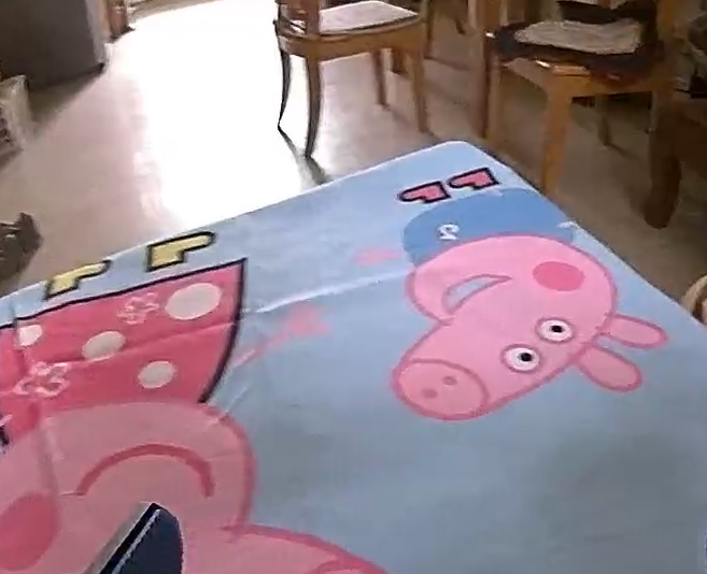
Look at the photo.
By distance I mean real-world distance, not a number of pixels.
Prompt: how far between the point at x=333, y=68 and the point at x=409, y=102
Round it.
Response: 67 cm

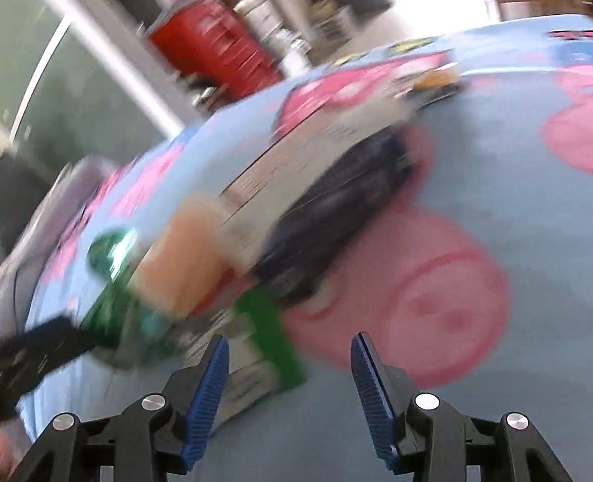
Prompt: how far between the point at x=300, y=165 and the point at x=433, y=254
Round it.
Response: 9 cm

